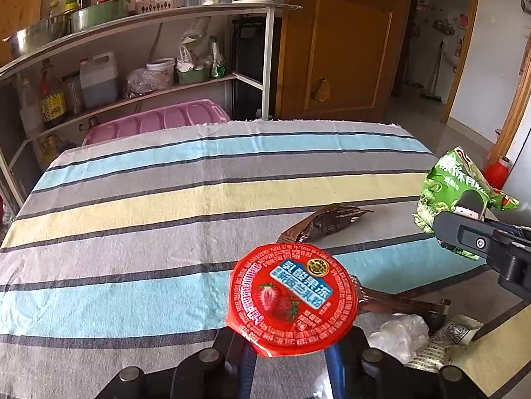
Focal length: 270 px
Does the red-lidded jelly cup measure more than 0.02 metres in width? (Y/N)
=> Y
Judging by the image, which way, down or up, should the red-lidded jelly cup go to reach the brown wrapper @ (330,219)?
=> up
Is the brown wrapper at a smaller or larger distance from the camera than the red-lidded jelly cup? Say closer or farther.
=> farther
